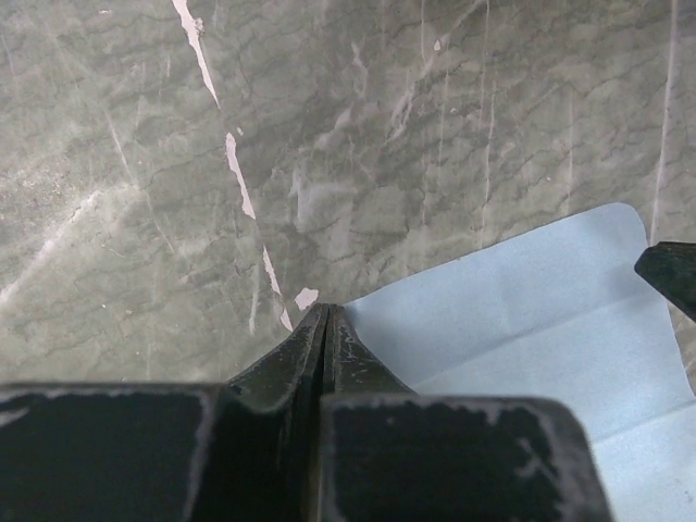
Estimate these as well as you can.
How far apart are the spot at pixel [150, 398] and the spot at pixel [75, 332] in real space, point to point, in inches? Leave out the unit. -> 5.3
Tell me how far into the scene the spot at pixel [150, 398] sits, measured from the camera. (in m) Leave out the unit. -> 0.033
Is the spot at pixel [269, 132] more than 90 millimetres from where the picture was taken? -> Yes.
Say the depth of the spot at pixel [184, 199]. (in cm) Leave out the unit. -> 14.7
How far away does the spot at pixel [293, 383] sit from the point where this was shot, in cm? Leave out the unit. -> 8.1
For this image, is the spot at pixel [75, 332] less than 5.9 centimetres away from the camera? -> No.
